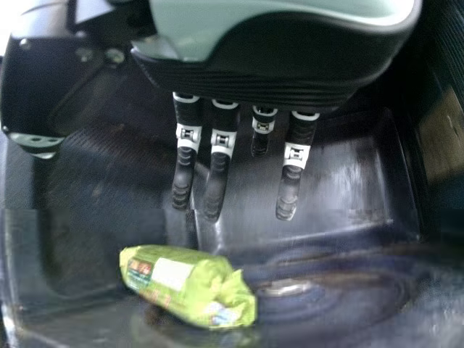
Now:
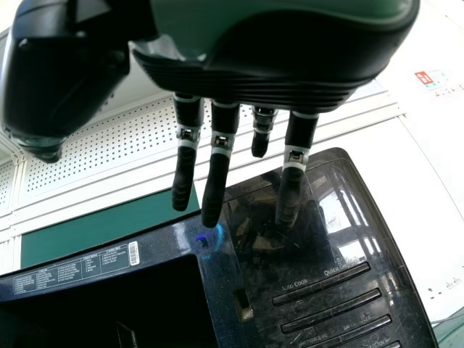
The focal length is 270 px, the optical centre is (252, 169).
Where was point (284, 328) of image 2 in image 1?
out of view
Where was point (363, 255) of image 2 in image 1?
out of view
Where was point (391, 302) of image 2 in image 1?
out of view
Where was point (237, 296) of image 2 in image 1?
out of view
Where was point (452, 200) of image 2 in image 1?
out of view
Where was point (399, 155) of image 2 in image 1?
out of view
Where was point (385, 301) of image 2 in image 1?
out of view
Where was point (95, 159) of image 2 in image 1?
out of view
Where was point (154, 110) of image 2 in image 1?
out of view
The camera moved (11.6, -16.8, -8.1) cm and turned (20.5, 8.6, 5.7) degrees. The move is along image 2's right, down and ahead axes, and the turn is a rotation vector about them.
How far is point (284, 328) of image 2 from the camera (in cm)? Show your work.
In image 1: out of view, so can't triangulate
Depth by eye ≈ 14.5 cm
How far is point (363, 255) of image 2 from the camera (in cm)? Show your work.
In image 1: out of view, so can't triangulate
Depth by eye ≈ 15.7 cm
